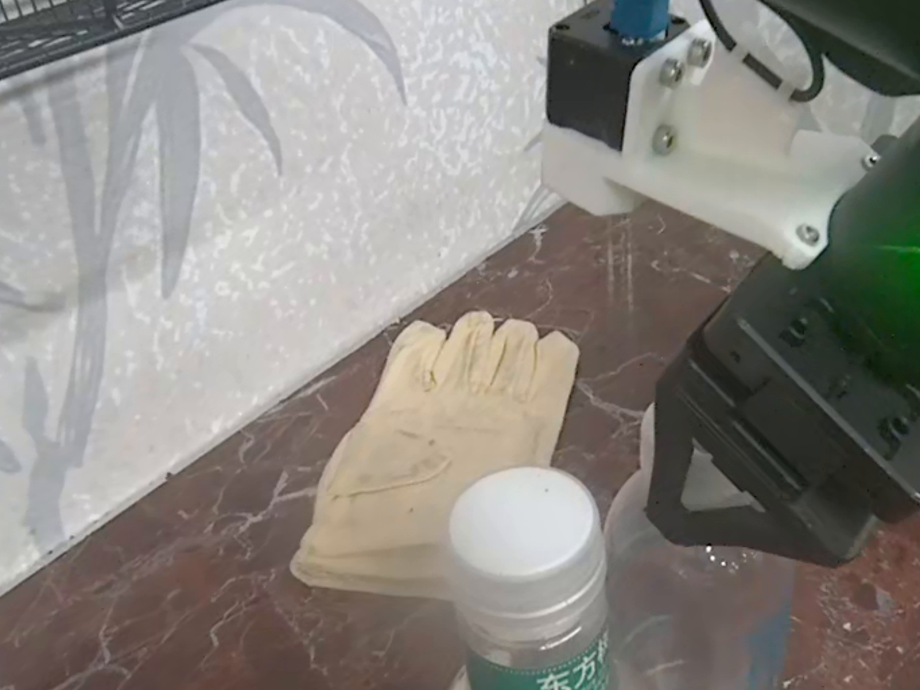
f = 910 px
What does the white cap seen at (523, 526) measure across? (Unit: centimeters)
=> 3.7 centimeters
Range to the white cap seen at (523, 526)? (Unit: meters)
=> 0.223 meters
